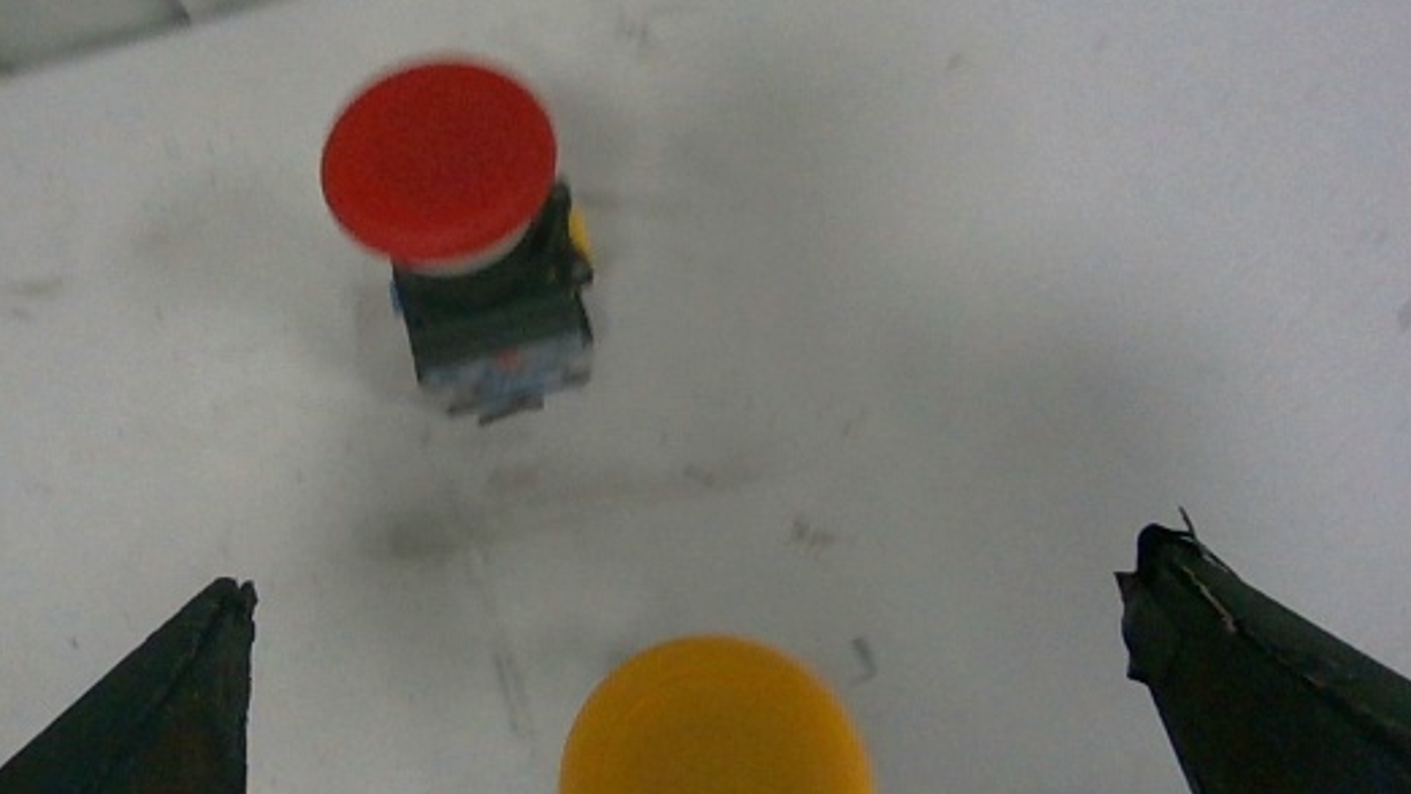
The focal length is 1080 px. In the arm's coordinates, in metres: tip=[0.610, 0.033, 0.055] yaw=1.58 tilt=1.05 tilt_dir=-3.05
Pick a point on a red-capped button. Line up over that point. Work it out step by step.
Red-capped button: pixel (459, 228)
Going straight down, the gripper lands at: (666, 676)
Error right in the picture ≈ -0.029 m
Error up in the picture ≈ 0.067 m
Picture right, in the arm's axes = (cos(yaw), sin(yaw)) = (cos(1.58), sin(1.58)) = (-0.009, 1.000)
Picture up, in the arm's axes = (-sin(yaw), cos(yaw)) = (-1.000, -0.009)
Move = error right · picture right + error up · picture up = -0.029 · (-0.009, 1.000) + 0.067 · (-1.000, -0.009) = (-0.067, -0.030) m
Goal = tip + move = (0.610, 0.033) + (-0.067, -0.030) = (0.543, 0.003) m
Distance to move = √((-0.067)² + (-0.030)²) = 0.073 m
Lined up before moving (within 0.02 m)? 0.073 ≥ 0.02, so no
